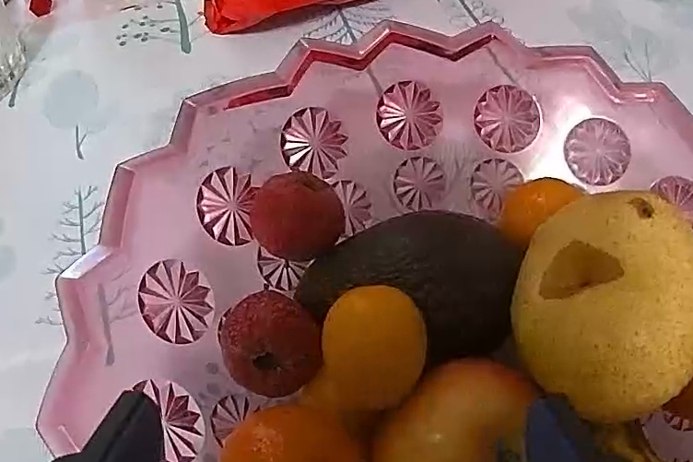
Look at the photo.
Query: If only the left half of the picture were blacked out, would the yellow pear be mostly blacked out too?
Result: No.
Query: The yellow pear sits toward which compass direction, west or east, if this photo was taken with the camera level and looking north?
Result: East.
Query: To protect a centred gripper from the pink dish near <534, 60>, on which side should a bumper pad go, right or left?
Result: Right.
